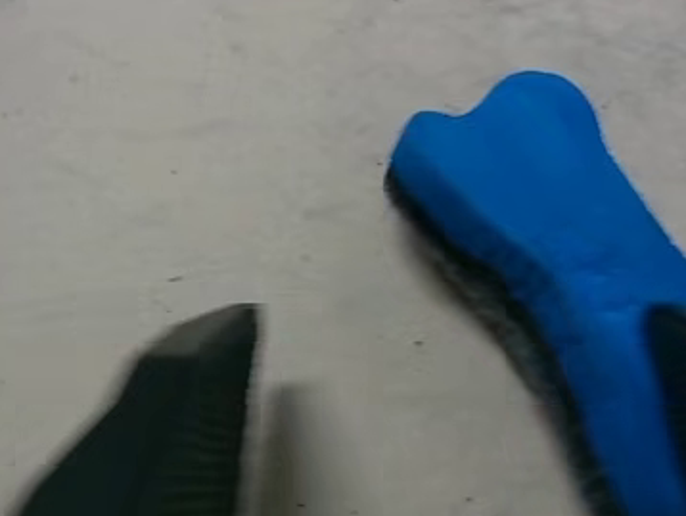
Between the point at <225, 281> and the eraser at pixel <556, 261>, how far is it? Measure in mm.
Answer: 54
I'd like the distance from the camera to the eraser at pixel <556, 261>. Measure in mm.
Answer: 108
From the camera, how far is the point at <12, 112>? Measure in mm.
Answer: 146
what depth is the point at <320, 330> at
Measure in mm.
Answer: 122
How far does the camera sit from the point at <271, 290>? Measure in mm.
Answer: 127
